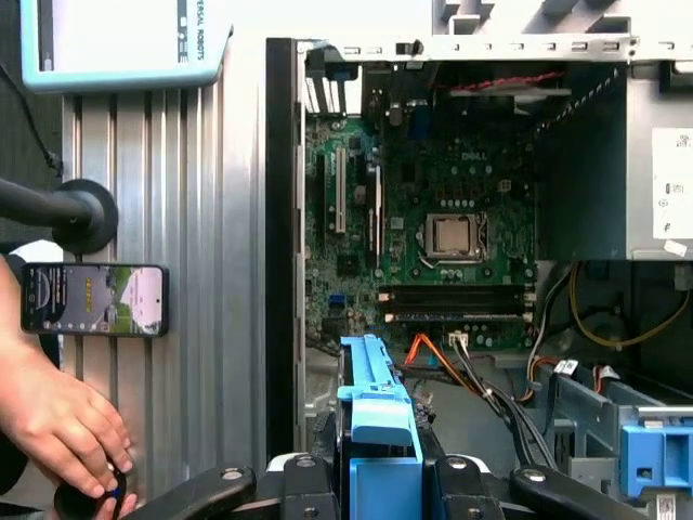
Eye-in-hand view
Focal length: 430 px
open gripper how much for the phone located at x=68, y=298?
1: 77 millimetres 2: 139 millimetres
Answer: 1
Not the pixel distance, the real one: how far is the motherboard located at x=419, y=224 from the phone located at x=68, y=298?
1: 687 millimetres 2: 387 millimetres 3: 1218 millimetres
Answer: 2
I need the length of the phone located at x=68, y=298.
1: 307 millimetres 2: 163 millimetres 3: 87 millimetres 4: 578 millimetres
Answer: 2
